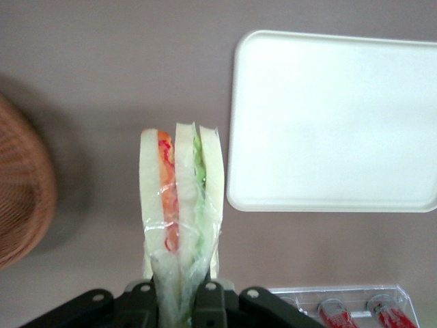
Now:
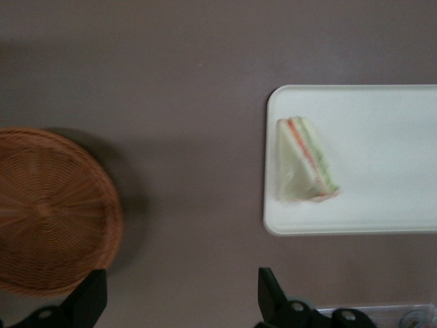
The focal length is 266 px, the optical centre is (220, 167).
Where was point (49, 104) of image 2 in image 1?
out of view
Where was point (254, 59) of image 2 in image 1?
out of view
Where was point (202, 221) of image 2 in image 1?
hidden
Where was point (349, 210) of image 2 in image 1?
[324, 185]
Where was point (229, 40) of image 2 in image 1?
out of view
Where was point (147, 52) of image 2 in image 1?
out of view
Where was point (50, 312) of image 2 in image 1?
on the gripper
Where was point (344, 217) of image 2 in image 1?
[318, 193]
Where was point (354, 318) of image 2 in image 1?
on the gripper
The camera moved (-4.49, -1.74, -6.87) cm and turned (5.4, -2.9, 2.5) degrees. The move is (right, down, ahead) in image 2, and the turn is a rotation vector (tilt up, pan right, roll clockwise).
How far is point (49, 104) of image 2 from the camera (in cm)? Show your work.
Same point in image 1: out of view, so can't triangulate
Depth ≈ 43.3 cm
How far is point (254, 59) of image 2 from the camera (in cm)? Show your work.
Same point in image 1: out of view, so can't triangulate
Depth ≈ 43.1 cm
